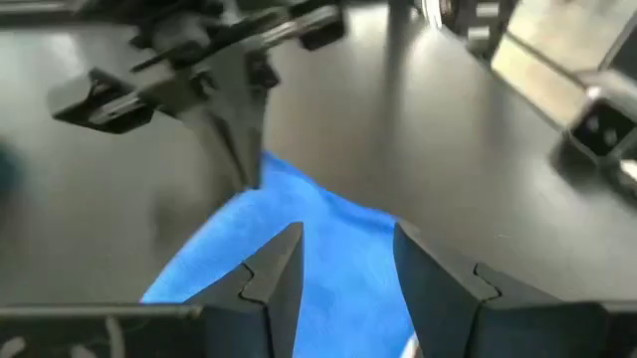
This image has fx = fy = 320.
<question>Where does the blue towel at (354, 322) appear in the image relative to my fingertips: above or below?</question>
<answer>below</answer>
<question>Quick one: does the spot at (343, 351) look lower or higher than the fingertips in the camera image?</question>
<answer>lower</answer>
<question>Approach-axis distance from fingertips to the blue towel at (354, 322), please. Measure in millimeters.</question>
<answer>46 mm</answer>
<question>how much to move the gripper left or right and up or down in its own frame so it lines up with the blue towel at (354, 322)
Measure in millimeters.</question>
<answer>right by 9 mm / down by 80 mm</answer>
